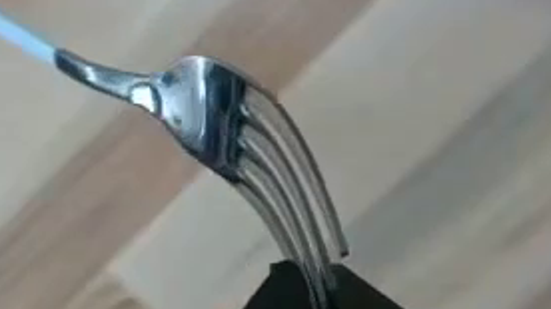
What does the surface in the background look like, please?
It is a wood-look surface with bands of beige, brown and grey.

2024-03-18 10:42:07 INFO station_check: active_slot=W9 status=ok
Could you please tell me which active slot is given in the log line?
The active slot is W9.

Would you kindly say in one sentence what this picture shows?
It shows a close-up of a metal fork with a light blue handle above a wood-look surface, with dark gripper tips near the ends of its tines.

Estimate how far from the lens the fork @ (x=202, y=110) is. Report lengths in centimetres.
about 13.1 cm

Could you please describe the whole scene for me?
A shiny metal fork with a light blue handle is seen close up, with its tines pointing down toward the bottom of the picture. Dark gripper tips are at the bottom edge, by the ends of the tines. Behind them is a slightly blurry wood-look surface with diagonal bands of beige, brown and grey.

